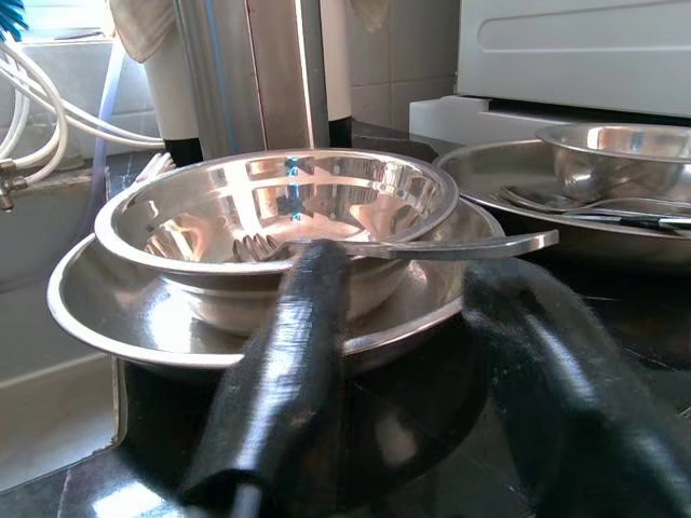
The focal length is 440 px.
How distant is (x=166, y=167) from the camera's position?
0.375 meters

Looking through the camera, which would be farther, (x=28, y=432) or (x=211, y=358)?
(x=28, y=432)

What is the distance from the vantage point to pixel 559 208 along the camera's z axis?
0.850 ft

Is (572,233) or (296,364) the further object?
(572,233)

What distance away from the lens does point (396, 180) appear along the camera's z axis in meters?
0.211

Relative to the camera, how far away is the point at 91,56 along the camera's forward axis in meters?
0.473

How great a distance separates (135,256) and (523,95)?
1.462ft

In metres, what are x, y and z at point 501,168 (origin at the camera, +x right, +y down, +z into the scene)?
(0.115, -0.062, 0.317)

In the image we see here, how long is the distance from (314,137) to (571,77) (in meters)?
0.255

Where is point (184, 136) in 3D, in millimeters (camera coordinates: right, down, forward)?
(-162, -117, 432)

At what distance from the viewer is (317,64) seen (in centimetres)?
35.4

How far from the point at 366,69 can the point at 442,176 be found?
519mm

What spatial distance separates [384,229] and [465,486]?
120mm

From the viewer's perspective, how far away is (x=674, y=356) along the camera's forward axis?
6.34 inches

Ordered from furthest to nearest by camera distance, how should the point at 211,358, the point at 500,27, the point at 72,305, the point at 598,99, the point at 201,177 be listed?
the point at 500,27, the point at 598,99, the point at 201,177, the point at 72,305, the point at 211,358

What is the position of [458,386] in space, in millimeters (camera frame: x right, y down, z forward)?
(40, 47, 151)

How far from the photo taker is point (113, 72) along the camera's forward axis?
18.79 inches

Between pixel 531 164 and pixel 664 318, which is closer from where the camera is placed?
pixel 664 318

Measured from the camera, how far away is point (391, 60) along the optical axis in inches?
26.13

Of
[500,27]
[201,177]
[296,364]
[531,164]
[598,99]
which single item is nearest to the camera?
[296,364]

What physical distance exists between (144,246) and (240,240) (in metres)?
0.047

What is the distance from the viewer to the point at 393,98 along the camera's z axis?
2.265 feet

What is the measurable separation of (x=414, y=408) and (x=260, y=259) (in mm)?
107
